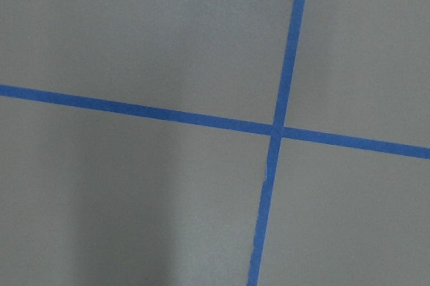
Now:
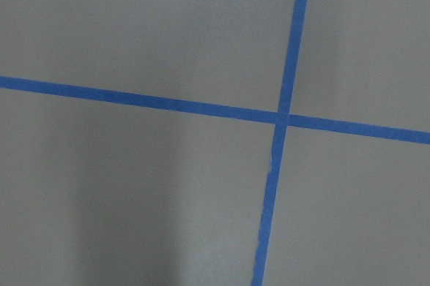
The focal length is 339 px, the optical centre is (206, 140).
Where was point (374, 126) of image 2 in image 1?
[363, 139]
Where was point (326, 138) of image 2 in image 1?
[318, 150]
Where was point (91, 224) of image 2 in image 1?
[95, 228]
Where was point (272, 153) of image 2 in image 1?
[267, 163]
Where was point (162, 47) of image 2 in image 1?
[165, 62]
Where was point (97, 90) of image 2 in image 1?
[103, 101]
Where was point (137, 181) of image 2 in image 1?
[139, 188]
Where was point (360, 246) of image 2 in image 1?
[349, 251]
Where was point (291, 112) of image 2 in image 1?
[285, 124]
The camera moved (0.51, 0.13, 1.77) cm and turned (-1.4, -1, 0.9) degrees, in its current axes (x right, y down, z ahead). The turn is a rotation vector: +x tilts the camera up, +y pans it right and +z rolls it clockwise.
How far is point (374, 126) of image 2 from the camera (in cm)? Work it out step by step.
Match in image 1: (363, 139)
Lens distortion: small
Corrected for the turn = (363, 139) rotated by (1.4, 1, -0.9) degrees = (370, 128)
Shift in x = 370 - 374 = -4 px, too small to triangulate
Depth: about 28.4 cm
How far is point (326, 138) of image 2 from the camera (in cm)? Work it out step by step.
Match in image 1: (318, 150)
Lens distortion: small
Corrected for the turn = (318, 150) rotated by (1.4, 1, -0.9) degrees = (325, 140)
Shift in y = 140 - 138 = 2 px, too small to triangulate
Depth: about 28.6 cm
